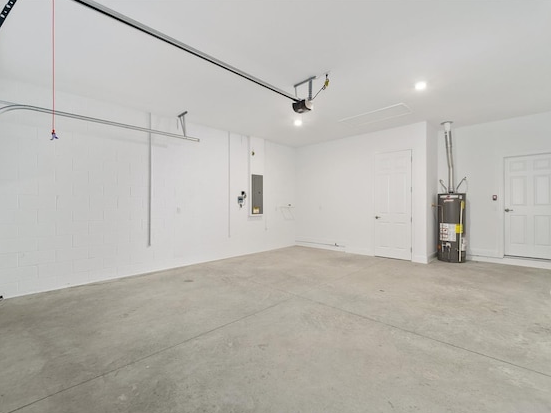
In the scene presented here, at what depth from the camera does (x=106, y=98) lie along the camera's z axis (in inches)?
166

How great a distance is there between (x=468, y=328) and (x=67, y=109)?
229 inches

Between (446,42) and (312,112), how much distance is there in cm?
237

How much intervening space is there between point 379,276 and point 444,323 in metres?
1.76

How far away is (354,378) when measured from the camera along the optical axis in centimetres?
182

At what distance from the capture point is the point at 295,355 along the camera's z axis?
211 centimetres

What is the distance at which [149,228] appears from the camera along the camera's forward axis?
4.83m

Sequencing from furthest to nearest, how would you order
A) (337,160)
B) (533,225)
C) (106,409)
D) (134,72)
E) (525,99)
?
1. (337,160)
2. (533,225)
3. (525,99)
4. (134,72)
5. (106,409)

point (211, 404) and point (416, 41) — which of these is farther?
point (416, 41)

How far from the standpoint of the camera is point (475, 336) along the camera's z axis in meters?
2.36

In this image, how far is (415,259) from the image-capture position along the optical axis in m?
5.48

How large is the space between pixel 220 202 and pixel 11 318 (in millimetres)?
3739

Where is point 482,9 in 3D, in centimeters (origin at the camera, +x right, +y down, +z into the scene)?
(182, -173, 230)

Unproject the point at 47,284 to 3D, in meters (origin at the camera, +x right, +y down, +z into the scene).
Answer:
(-3.26, 1.12, 3.83)

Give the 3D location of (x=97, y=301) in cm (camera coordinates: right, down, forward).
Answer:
(-226, 121, 339)

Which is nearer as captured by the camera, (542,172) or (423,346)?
(423,346)

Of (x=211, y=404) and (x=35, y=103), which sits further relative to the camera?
(x=35, y=103)

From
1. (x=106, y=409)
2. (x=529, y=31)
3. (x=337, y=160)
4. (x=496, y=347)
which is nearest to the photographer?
(x=106, y=409)

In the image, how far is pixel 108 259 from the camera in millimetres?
4375

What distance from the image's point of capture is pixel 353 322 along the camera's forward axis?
268 cm

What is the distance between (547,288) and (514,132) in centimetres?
308

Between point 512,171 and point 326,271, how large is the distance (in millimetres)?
4224

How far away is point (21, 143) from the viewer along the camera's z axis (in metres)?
3.68
